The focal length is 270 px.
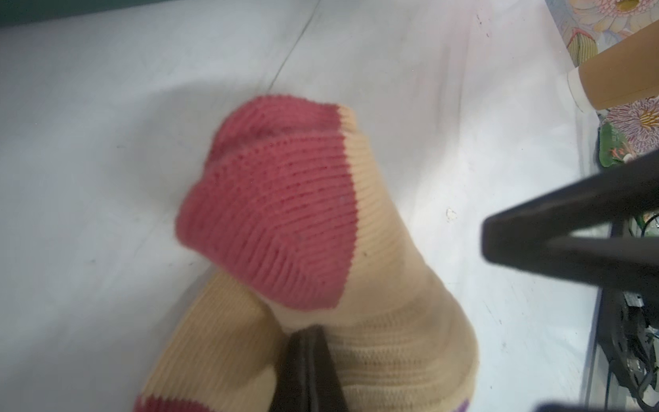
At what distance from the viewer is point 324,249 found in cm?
6.5

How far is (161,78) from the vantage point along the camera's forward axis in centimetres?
8.8

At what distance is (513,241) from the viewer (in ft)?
0.252

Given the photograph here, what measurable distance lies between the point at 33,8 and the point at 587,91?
21.64 inches

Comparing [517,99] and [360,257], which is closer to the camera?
[360,257]

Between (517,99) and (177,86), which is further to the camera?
(517,99)

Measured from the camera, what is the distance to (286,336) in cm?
8.8

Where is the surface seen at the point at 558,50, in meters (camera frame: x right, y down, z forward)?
(0.330, -0.212, 0.404)

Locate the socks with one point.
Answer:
[280, 205]

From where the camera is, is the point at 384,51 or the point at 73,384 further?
the point at 384,51

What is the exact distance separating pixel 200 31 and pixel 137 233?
7.6cm

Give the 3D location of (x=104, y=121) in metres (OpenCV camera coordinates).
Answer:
(-0.071, -0.025, 0.076)

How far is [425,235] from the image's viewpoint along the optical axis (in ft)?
0.522

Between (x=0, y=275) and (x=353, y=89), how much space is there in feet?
0.485

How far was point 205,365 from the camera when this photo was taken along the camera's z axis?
77mm

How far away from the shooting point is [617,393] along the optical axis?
0.890 ft

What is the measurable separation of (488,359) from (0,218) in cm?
22.5

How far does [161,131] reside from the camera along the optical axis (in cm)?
8.6
